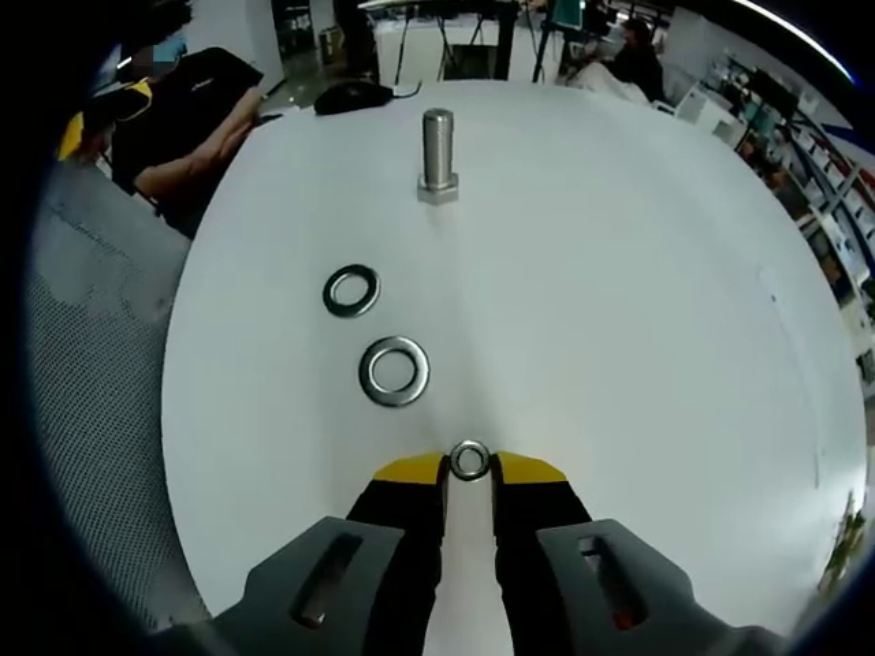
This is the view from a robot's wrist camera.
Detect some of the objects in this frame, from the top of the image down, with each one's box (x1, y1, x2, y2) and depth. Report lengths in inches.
- black computer mouse: [314, 81, 394, 115]; 10.7 in
- silver hex bolt: [417, 108, 458, 205]; 7.5 in
- metal washer: [323, 264, 380, 318]; 6.4 in
- metal washer: [358, 336, 429, 407]; 5.9 in
- metal washer: [450, 440, 489, 481]; 5.1 in

